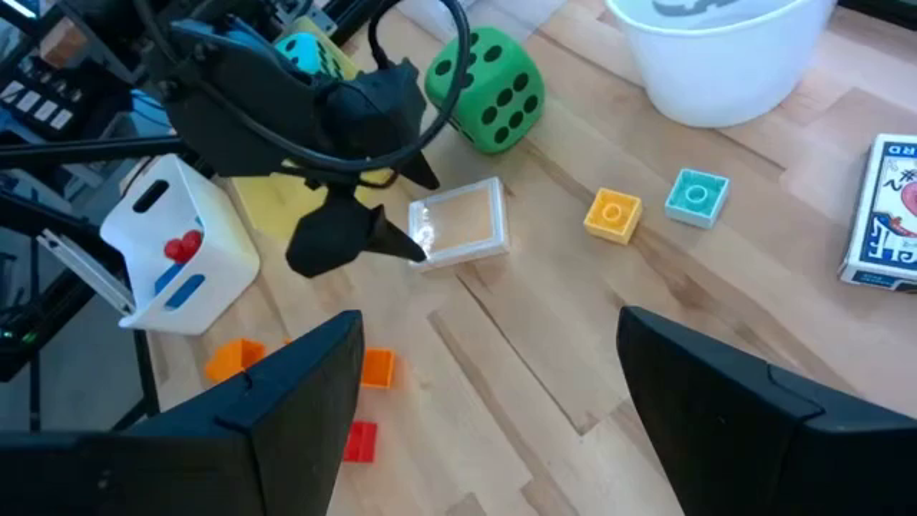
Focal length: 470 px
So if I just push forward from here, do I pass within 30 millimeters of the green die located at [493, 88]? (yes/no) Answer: no
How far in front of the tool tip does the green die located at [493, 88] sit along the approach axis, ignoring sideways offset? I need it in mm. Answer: About 308 millimeters, forward only.
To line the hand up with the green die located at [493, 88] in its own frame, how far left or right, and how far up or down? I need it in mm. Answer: Move 19 millimeters to the right and 49 millimeters up.
